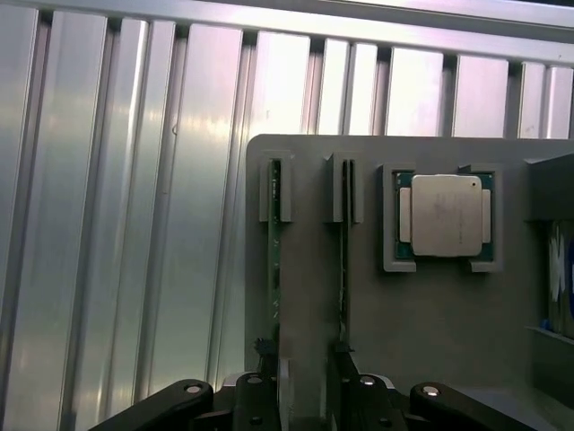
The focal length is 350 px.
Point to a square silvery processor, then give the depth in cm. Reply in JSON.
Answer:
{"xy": [447, 215], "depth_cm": 18.4}

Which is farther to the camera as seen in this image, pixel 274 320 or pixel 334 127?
pixel 334 127

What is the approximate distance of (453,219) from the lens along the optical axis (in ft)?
0.605

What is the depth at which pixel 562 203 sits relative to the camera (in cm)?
17.7

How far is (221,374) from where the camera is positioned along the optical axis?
0.197 metres

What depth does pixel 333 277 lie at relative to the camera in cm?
19.4

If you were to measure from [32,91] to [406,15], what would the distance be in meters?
0.223

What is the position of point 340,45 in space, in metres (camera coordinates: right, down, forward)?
(0.032, -0.103, 0.207)

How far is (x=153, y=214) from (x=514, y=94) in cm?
22.4

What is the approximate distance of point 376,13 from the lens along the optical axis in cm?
20.8

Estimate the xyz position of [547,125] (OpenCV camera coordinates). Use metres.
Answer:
(0.156, -0.056, 0.209)

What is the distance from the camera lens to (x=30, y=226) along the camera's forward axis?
0.645 ft

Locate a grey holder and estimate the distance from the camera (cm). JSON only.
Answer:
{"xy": [421, 313], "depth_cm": 19.5}

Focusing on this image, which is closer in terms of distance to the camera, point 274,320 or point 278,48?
point 274,320

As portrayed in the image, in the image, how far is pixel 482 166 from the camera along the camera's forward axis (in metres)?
0.189

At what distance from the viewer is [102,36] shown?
0.663 feet

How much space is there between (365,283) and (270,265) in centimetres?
5.5

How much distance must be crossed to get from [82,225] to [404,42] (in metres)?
0.215
